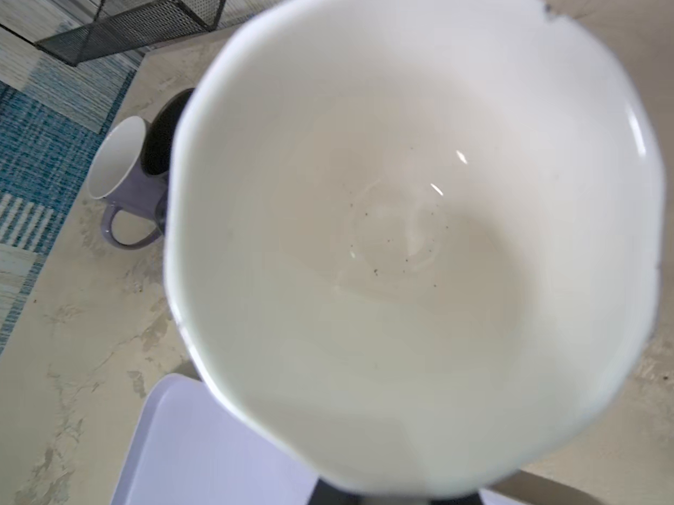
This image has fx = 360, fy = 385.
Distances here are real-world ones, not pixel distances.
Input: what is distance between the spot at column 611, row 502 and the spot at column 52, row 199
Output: 81.2 centimetres
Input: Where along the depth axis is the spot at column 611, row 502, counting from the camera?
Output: 17.2 centimetres
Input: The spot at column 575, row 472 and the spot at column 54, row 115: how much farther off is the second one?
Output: 48.4 centimetres
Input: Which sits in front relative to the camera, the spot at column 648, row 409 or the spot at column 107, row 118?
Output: the spot at column 648, row 409
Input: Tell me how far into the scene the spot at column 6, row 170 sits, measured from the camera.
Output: 63.4 centimetres
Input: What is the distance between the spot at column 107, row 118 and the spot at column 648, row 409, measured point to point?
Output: 85.5 centimetres
